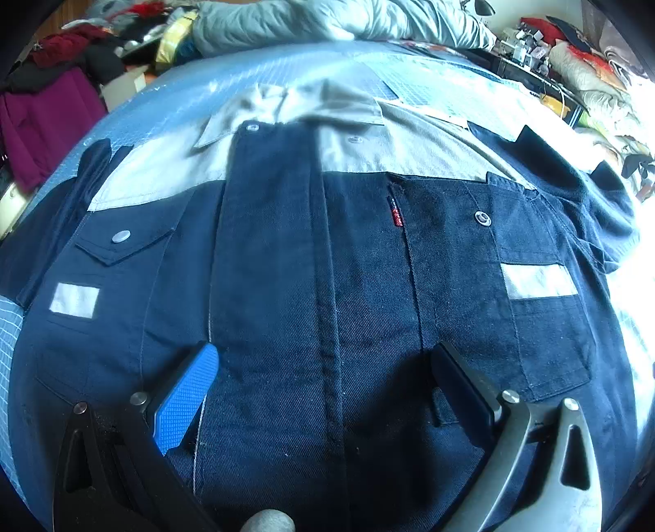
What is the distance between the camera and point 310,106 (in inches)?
9.16

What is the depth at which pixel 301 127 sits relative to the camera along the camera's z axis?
0.203m

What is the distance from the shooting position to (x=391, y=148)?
7.40 inches

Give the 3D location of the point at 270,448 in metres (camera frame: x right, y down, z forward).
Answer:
(-0.023, 0.071, 0.084)

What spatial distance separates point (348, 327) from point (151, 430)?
0.090m

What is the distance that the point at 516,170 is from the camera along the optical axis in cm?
18.6

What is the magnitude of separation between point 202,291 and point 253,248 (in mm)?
36

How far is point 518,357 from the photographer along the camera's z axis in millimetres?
98

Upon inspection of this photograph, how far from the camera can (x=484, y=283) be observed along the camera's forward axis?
11.9 centimetres

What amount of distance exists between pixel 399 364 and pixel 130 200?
23.9cm

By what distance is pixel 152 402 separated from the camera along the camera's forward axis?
0.061m

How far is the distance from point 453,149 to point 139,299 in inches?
10.83

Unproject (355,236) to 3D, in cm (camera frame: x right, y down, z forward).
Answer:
(1.6, -2.1, 13.8)

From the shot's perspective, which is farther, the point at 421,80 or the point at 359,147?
the point at 421,80

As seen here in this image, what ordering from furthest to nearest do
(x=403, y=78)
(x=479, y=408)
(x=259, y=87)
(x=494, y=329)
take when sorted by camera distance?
(x=403, y=78)
(x=259, y=87)
(x=494, y=329)
(x=479, y=408)

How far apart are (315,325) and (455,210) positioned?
0.374 ft

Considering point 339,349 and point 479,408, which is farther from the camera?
point 339,349

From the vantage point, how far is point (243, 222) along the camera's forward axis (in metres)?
0.142

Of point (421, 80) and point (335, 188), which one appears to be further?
point (421, 80)

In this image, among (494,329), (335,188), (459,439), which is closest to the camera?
(459,439)

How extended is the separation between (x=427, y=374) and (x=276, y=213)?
4.71 inches

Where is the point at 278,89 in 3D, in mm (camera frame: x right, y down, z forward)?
(-63, -242, 261)

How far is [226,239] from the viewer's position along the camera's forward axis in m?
0.136

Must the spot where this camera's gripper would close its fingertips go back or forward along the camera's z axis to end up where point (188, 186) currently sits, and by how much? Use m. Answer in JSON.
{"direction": "forward", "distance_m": 0.035}

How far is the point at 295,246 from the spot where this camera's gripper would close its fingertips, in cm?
5.2

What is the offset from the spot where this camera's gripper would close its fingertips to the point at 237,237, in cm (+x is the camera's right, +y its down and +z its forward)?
(-5.0, -5.6, 0.7)

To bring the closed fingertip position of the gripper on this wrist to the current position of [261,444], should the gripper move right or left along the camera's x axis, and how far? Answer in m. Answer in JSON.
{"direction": "left", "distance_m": 0.026}
